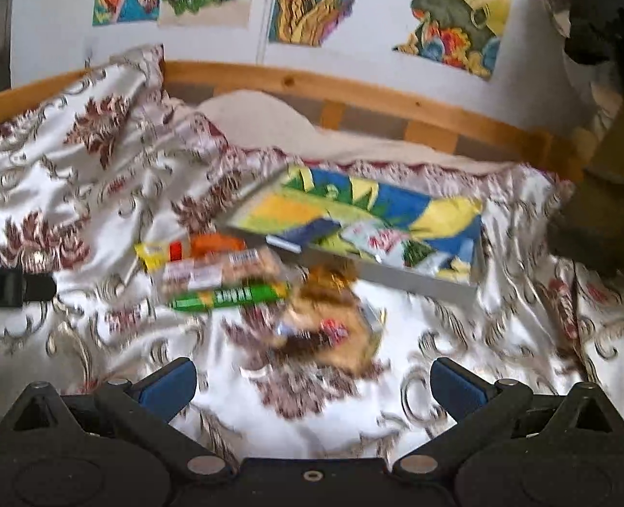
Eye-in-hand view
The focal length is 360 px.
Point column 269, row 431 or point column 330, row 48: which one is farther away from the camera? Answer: Looks like point column 330, row 48.
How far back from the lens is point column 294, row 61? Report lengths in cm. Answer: About 77.1 cm from the camera.
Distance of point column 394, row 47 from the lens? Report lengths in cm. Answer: Depth: 71.3 cm.
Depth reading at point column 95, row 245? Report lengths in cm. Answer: Approximately 39.1 cm.
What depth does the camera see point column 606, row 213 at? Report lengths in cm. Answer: Somewhere near 35.9 cm.
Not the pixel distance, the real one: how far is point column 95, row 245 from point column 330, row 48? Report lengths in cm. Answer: I get 65.7 cm.
